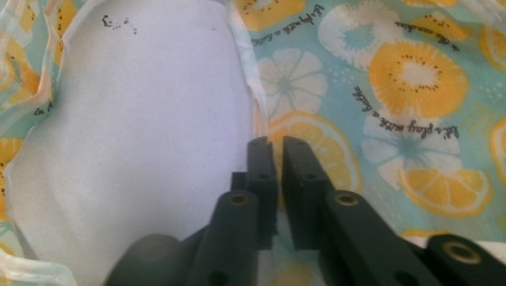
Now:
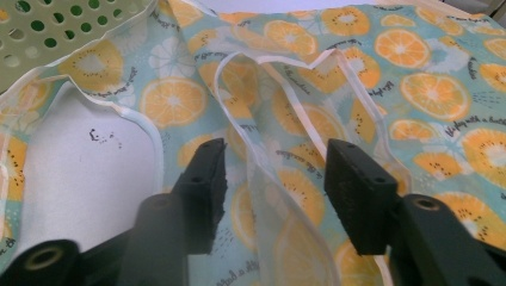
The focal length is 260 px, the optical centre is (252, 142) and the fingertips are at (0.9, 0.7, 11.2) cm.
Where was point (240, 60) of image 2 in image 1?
out of view
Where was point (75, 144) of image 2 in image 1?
[87, 30]
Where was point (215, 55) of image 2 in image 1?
out of view
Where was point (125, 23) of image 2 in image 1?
out of view
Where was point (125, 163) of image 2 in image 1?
[141, 49]
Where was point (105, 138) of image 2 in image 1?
[119, 24]
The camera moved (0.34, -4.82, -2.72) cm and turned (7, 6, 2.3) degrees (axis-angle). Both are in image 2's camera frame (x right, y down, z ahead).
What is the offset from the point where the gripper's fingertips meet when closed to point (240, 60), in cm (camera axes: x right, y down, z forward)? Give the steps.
Match in image 1: out of view, so can't triangulate
Estimated depth: about 20.2 cm
Right of the camera = (x - centre x) * depth / focal length = (240 - 252) * 20.2 / 260 = -0.9 cm
Down from the camera = (y - centre y) * depth / focal length = (60 - 142) * 20.2 / 260 = -6.4 cm
Offset = (right, down, depth) - fingertips = (-0.9, -6.4, 20.2) - (0.9, 0.7, 11.2) = (-1.8, -7.1, 9.0) cm
Between the fingers? no
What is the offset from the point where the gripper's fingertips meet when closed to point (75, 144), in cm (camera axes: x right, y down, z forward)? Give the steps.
Match in image 1: (87, 30)
Lens distortion: small
With the camera's turn undone = (87, 30) rotated by (-7, -6, -2.3) degrees = (51, 66)
Shift in y = 66 - 144 = -78 px
Pixels from centre = 66 - 142 = -76 px
Depth = (focal length * move down - pixels from centre * move ahead) / shift = (260 * (-4.82) - (-76) * (-2.72)) / (-78) = (-1253.2 - 206.72) / (-78) = -1459.92 / (-78) = 18.7 cm
Right of the camera = (x - centre x) * depth / focal length = (75 - 252) * 18.7 / 260 = -12.7 cm
Down from the camera = (y - centre y) * depth / focal length = (144 - 142) * 18.7 / 260 = 0.1 cm
Offset = (right, down, depth) - fingertips = (-12.7, 0.1, 18.7) - (0.9, 0.7, 11.2) = (-13.6, -0.6, 7.5) cm
Between the fingers? no
